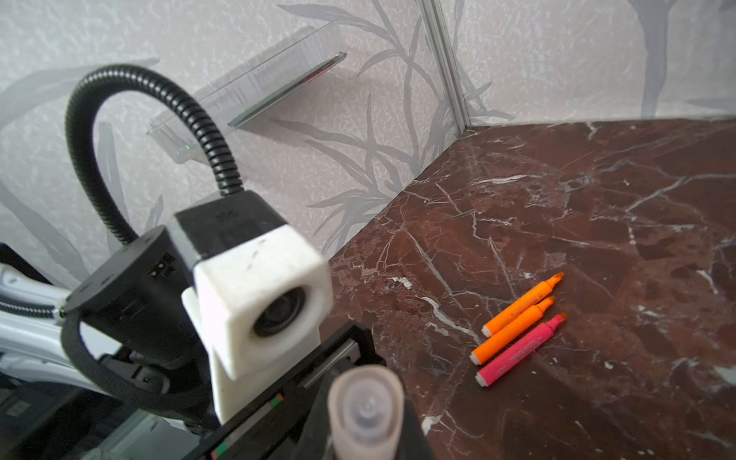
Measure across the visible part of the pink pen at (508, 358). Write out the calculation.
Actual size ≈ 12.5 cm
Opposite edges: (478, 382), (565, 314)
Size in pixels = √((565 - 478)² + (382 - 314)²) = 110 px
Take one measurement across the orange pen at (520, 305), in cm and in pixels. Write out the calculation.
Actual size ≈ 12.5 cm
Opposite edges: (483, 333), (564, 274)
Size in pixels = √((564 - 483)² + (333 - 274)²) = 100 px
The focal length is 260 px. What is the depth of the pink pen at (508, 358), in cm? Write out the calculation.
Distance from the camera = focal length · actual size / size in pixels = 260 · 12.5 / 110 = 29.5 cm
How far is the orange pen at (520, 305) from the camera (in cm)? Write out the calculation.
Distance from the camera = focal length · actual size / size in pixels = 260 · 12.5 / 100 = 32.5 cm
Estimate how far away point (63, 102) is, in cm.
40.5
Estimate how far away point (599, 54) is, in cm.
46.9
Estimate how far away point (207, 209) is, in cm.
8.3
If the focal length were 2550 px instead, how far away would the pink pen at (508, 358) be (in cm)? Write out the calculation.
Distance from the camera = focal length · actual size / size in pixels = 2550 · 12.5 / 110 = 289.8 cm
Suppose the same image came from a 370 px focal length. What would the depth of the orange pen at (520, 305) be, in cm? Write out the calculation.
Distance from the camera = focal length · actual size / size in pixels = 370 · 12.5 / 100 = 46.2 cm
